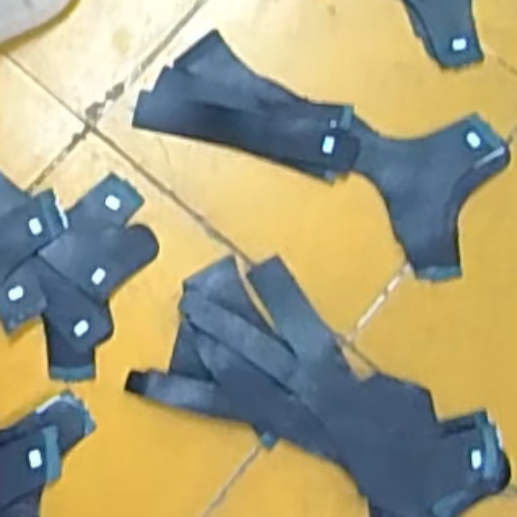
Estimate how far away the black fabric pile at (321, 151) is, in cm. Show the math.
Edge pixels: (138, 95), (462, 267)
Real size: about 22.6 cm
Size in pixels = sqrt((462 - 138)^2 + (267 - 95)^2) = 367 px
Focal length: about 910 px
Depth = focal length * real size / size in pixels = 910 * 22.6 / 367 = 56.0 cm
